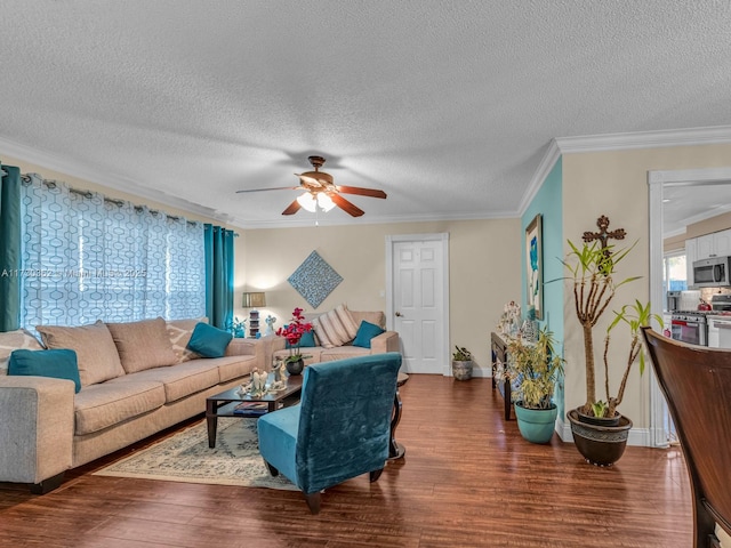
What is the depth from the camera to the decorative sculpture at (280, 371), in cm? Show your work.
Edges: (279, 359), (281, 386)
Actual size across the line of sight ≈ 23.9 cm
Size in the image = √((281 - 279)² + (386 - 359)²) = 27 px
Focal length ≈ 410 px
Distance from the camera = focal length · actual size / size in the image = 410 · 23.9 / 27 = 362.9 cm
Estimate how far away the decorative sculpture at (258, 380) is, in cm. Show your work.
Edges: (260, 369), (256, 397)
Actual size across the line of sight ≈ 22.7 cm
Size in the image = √((260 - 256)² + (397 - 369)²) = 28 px
Distance from the camera = focal length · actual size / size in the image = 410 · 22.7 / 28 = 332.4 cm
